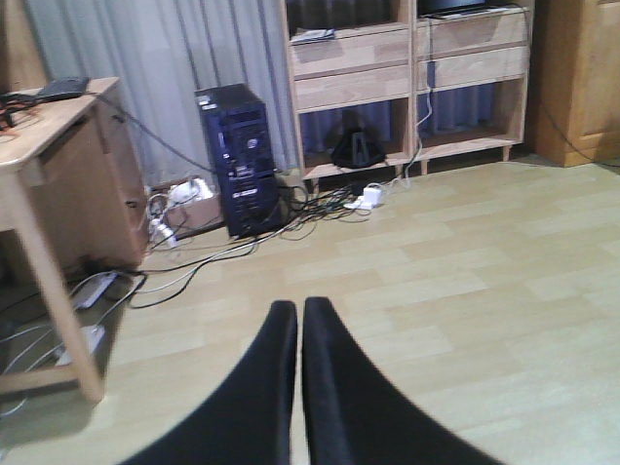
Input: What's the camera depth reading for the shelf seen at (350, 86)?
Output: 7.5 feet
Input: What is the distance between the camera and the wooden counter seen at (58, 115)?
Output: 4.9 feet
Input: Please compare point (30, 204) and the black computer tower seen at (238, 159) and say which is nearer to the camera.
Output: point (30, 204)
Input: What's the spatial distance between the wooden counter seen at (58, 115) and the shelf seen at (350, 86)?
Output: 4.3 feet
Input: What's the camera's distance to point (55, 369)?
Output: 4.5 feet
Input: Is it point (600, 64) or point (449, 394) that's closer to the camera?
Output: point (449, 394)
